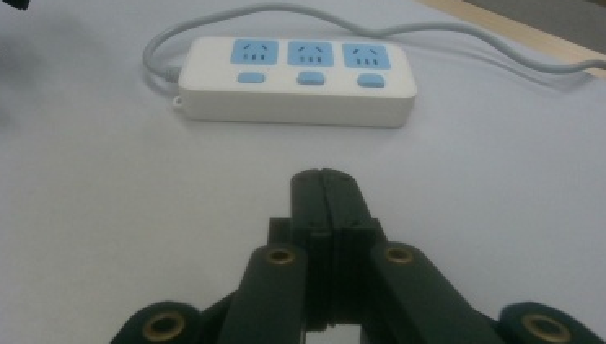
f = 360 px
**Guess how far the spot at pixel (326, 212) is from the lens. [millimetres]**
Its depth is about 90 mm.

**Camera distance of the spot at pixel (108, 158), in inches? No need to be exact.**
Somewhere near 9 in.

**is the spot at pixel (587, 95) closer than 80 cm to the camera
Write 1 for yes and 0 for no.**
1

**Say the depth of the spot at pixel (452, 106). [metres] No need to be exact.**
About 0.29 m.

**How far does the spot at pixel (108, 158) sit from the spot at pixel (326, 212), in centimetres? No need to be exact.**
19 cm or so.

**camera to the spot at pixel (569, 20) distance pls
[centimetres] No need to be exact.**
Roughly 193 cm from the viewpoint.

